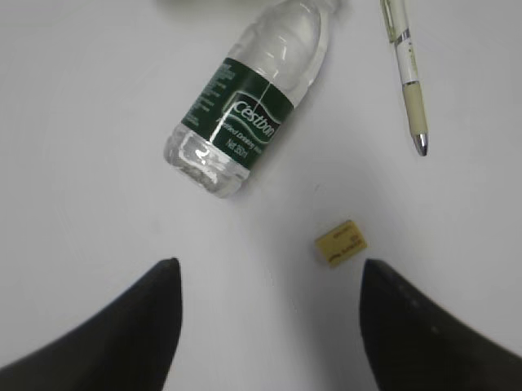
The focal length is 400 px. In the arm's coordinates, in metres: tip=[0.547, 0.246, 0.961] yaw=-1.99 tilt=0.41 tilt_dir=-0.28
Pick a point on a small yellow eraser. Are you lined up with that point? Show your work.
Small yellow eraser: pixel (343, 242)
Going straight down, the gripper lands at: (280, 237)
Offset right in the image ≈ 0.046 m
Offset up in the image ≈ -0.002 m
Image right, in the arm's axes = (cos(yaw), sin(yaw)) = (cos(-1.99), sin(-1.99)) = (-0.407, -0.913)
Image up, in the arm's axes = (-sin(yaw), cos(yaw)) = (0.913, -0.407)
Move = offset right × image right + offset up × image up = 0.046 × (-0.407, -0.913) + (-0.002) × (0.913, -0.407) = (-0.021, -0.041) m
Target = tip + move = (0.547, 0.246) + (-0.021, -0.041) = (0.526, 0.205) m
Length of the move = √((-0.021)² + (-0.041)²) = 0.046 m
Lined up (within 0.02 m)? 0.046 ≥ 0.02, so no
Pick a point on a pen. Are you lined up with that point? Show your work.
Pen: pixel (395, 19)
Going straight down, the gripper lands at: (280, 237)
Offset right in the image ≈ 0.084 m
Offset up in the image ≈ 0.163 m
Image right, in the arm's axes = (cos(yaw), sin(yaw)) = (cos(-1.99), sin(-1.99)) = (-0.407, -0.913)
Image up, in the arm's axes = (-sin(yaw), cos(yaw)) = (0.913, -0.407)
Move = offset right × image right + offset up × image up = 0.084 × (-0.407, -0.913) + 0.163 × (0.913, -0.407) = (0.115, -0.143) m
Target = tip + move = (0.547, 0.246) + (0.115, -0.143) = (0.662, 0.103) m
Length of the move = √(0.115² + (-0.143)²) = 0.184 m
Lined up (within 0.02 m)? 0.184 ≥ 0.02, so no
